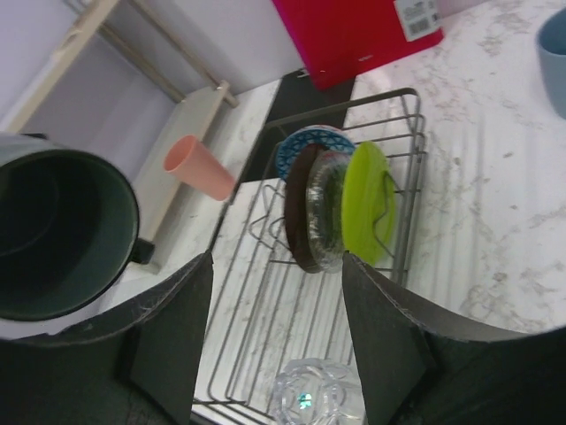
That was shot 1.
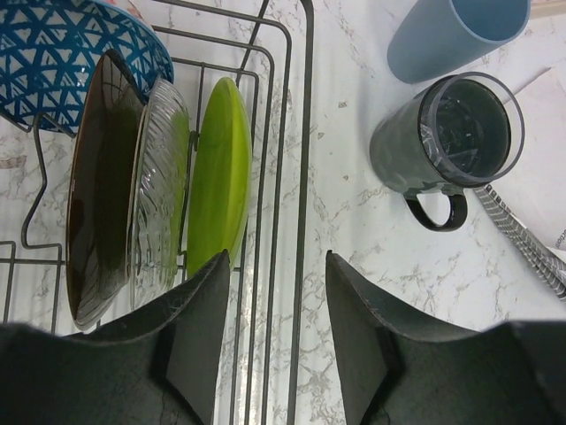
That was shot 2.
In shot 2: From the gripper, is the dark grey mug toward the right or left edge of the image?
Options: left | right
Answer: right
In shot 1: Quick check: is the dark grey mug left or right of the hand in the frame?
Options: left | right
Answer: left
